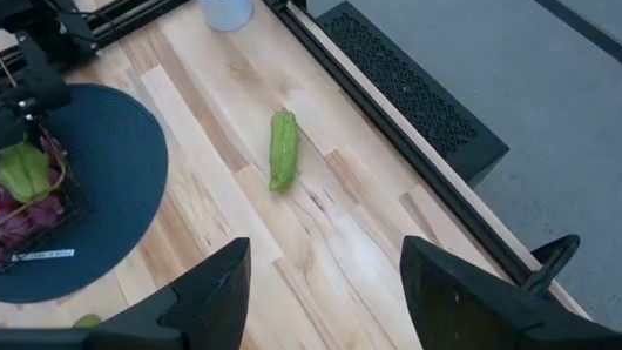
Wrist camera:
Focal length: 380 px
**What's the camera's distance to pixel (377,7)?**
187.3 cm.

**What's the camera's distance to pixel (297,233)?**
54.0 cm.

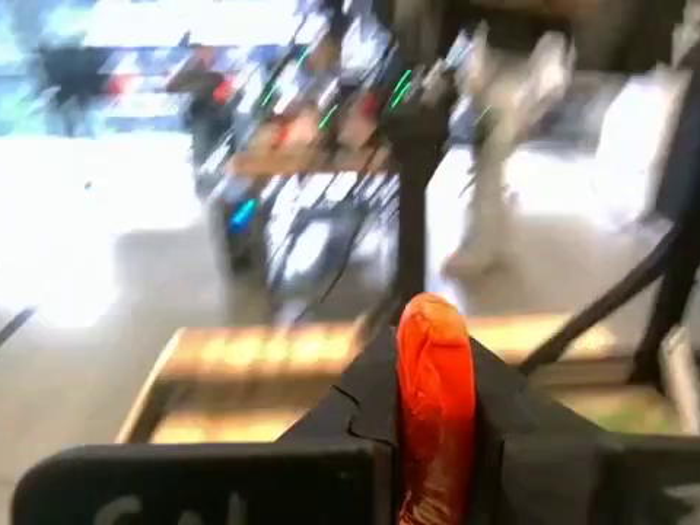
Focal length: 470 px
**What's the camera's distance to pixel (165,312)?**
247.3 cm.

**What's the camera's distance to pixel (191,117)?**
352.9 cm.

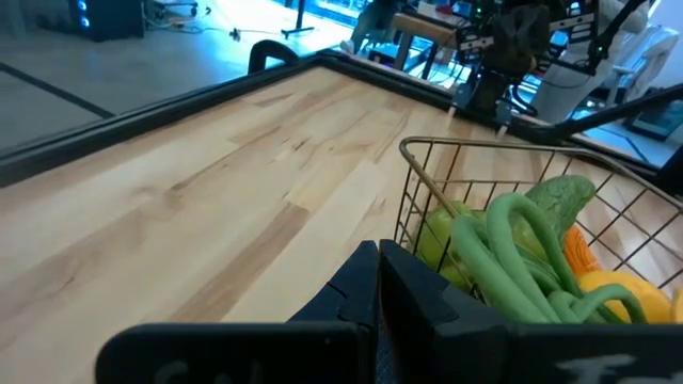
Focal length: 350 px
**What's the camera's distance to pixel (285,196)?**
36.6 cm.

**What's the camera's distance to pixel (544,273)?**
18.0 cm.

